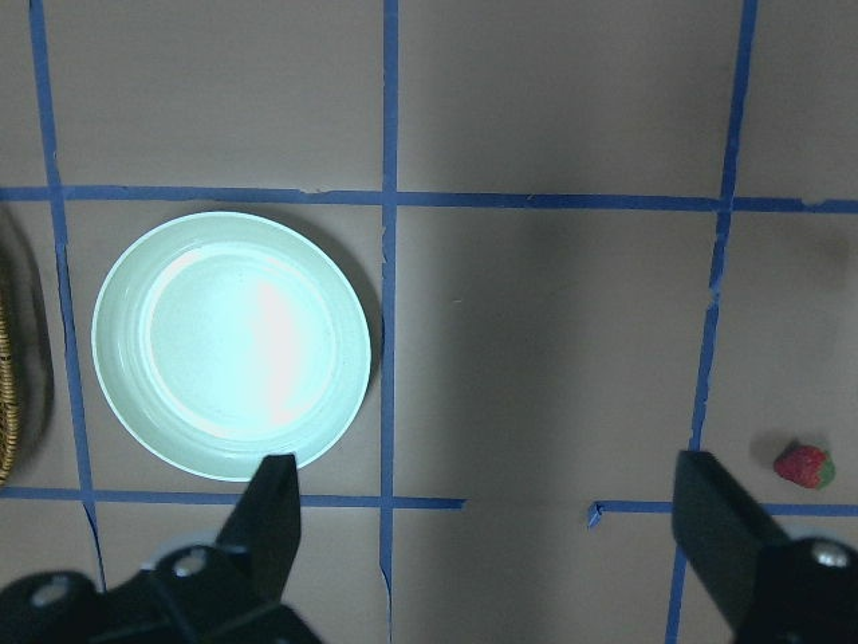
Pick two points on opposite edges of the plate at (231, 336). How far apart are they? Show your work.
Real span ≈ 19.7 cm
Edges: (98, 376), (362, 312)
Span in the image = √((362 − 98)² + (376 − 312)²) = 272 px
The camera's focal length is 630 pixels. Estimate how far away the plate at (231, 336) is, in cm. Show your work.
Depth = focal length × real span / span in the image = 630 × 19.7 / 272 = 45.6 cm
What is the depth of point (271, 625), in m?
0.081
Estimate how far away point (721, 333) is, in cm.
46.4
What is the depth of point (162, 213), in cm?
44.7
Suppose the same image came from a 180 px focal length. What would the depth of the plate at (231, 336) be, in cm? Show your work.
Depth = focal length × real span / span in the image = 180 × 19.7 / 272 = 13.0 cm
